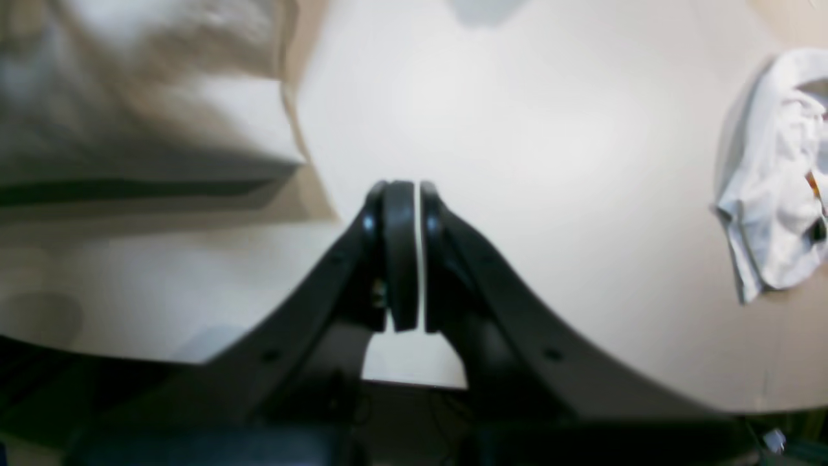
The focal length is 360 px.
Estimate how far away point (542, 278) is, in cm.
27.6
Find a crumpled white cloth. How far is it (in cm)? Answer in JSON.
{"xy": [773, 182], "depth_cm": 36.2}
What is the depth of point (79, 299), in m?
0.17
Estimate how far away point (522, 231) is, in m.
0.27
